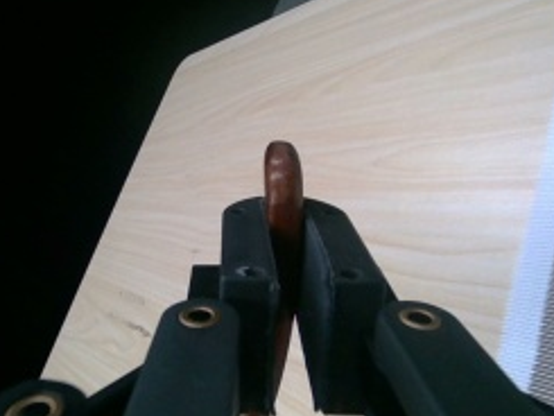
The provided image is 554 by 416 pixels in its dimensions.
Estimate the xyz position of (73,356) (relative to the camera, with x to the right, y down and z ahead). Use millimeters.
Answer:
(-219, 159, 510)

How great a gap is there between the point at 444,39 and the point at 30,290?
107.4cm

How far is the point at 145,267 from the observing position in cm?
47.5

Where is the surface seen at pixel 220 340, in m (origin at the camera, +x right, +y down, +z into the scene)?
(-0.007, 0.017, 0.063)

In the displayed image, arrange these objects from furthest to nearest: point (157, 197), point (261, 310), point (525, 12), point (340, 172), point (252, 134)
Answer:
point (157, 197) > point (252, 134) > point (340, 172) > point (525, 12) > point (261, 310)

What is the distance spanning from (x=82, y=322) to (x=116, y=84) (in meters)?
0.807

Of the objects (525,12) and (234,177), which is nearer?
(525,12)

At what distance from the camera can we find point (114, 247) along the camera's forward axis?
1.807 ft

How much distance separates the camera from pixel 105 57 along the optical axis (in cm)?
115.5

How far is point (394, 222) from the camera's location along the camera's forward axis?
28.5 centimetres

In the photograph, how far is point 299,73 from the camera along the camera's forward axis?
16.68 inches

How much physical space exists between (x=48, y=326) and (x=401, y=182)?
107.6cm

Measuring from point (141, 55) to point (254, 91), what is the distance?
2.830 ft

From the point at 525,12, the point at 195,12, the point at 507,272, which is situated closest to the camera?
the point at 507,272

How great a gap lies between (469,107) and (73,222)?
105.8cm

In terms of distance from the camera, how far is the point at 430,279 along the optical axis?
0.253 meters

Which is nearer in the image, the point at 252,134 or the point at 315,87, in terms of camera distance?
the point at 315,87

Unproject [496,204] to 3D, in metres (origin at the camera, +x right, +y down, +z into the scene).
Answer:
(0.104, -0.002, 0.246)

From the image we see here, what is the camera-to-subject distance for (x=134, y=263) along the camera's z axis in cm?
49.7

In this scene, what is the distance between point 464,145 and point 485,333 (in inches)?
4.01

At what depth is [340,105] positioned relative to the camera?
1.194 feet

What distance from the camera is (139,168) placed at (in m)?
0.596

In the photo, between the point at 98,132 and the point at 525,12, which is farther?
the point at 98,132
